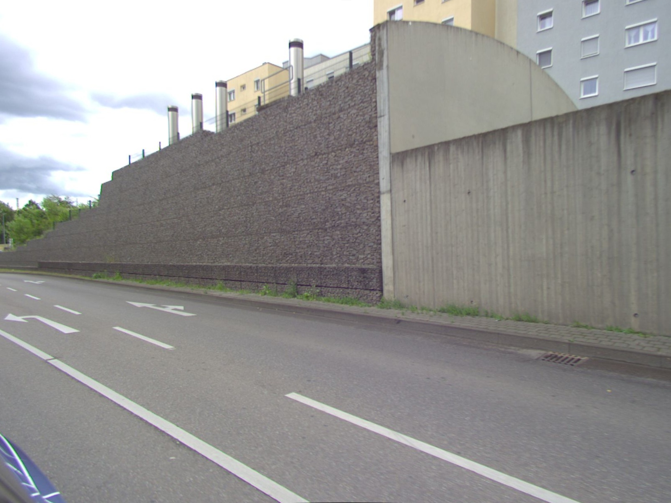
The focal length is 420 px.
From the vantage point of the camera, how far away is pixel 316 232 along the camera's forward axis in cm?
1120

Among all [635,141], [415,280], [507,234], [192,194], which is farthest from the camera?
[192,194]

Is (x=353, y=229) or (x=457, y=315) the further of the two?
(x=353, y=229)

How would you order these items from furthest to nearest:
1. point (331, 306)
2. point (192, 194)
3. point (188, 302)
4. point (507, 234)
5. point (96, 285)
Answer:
point (96, 285) → point (192, 194) → point (188, 302) → point (331, 306) → point (507, 234)

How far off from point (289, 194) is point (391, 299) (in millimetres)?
4926

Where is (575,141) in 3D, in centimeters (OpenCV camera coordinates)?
(365, -163, 625)

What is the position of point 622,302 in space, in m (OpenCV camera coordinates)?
(4.09, 0.71, 5.83)

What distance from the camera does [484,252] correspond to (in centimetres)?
742

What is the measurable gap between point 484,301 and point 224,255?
32.8ft

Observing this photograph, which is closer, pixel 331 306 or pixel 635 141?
pixel 635 141

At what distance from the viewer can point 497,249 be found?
7222 millimetres

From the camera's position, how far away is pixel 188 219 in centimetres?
1738

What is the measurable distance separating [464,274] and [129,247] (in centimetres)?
1979

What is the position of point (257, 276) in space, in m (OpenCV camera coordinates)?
(-2.37, 0.73, 12.77)

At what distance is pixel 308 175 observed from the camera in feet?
38.1

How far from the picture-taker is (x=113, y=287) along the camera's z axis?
20.6m

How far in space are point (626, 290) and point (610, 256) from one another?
0.51 metres

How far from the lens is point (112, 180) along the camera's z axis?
1013 inches

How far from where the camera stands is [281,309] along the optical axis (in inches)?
405

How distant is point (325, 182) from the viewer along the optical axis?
11029 millimetres

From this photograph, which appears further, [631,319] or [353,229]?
[353,229]

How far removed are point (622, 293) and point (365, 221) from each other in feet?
17.6

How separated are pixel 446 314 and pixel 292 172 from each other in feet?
21.0
